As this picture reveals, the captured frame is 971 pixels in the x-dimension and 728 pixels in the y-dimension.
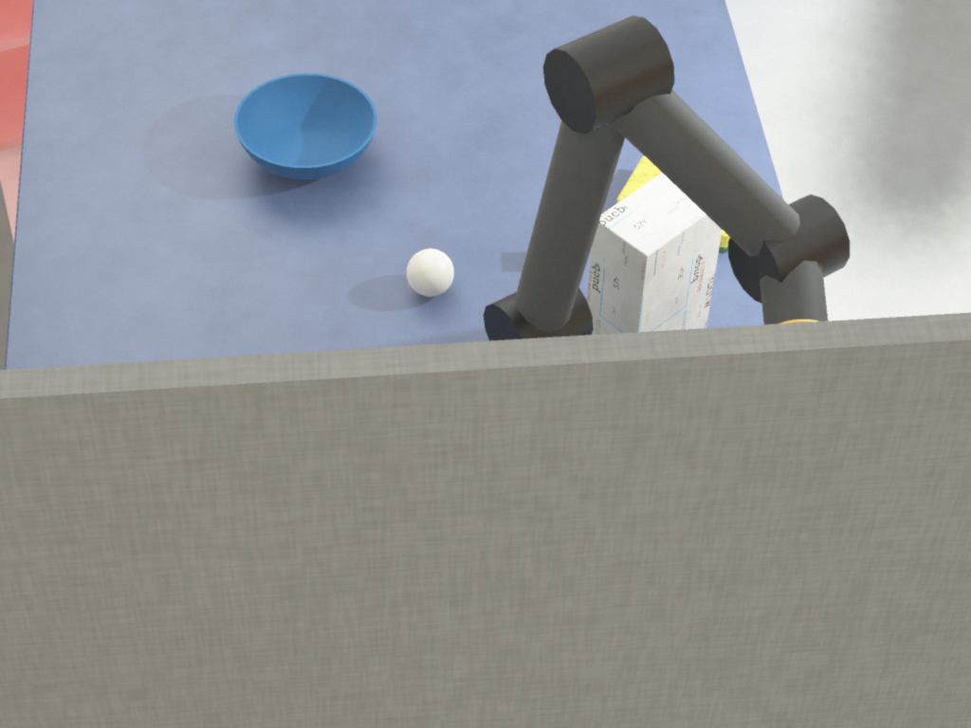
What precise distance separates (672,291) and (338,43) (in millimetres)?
542

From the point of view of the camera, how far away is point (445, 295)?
5.862 feet

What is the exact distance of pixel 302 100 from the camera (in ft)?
6.32

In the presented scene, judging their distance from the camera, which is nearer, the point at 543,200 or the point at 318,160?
the point at 543,200

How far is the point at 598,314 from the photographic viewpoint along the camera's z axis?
1.69m

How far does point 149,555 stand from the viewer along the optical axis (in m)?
1.14

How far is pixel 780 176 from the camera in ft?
9.24

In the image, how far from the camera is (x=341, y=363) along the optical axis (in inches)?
41.35

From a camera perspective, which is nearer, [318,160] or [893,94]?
[318,160]

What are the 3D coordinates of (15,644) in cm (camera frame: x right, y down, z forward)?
(-28.5, 17.0, 119.4)

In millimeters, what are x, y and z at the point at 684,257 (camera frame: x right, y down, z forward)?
(166, -89, 1643)

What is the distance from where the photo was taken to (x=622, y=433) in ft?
3.62

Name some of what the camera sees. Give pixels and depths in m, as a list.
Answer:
- ball (430, 272): 1.754 m
- box (652, 263): 1.607 m

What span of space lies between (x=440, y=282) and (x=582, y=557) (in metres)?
0.61

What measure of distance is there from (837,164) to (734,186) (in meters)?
1.50

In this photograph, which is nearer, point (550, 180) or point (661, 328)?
point (550, 180)

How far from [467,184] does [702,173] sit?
538mm

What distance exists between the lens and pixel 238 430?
106.7cm
